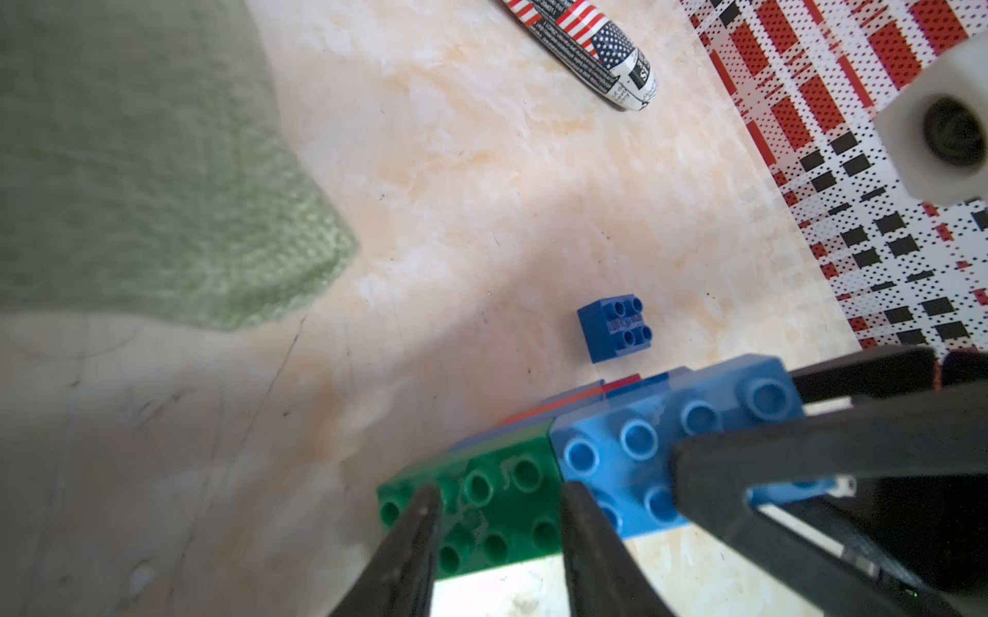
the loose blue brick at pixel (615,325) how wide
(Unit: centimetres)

3.6cm

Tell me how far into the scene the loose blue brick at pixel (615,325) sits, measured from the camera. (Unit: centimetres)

19.4cm

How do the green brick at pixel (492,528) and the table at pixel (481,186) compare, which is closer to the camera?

The green brick

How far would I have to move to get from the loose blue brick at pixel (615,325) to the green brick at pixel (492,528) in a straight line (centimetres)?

12.3cm

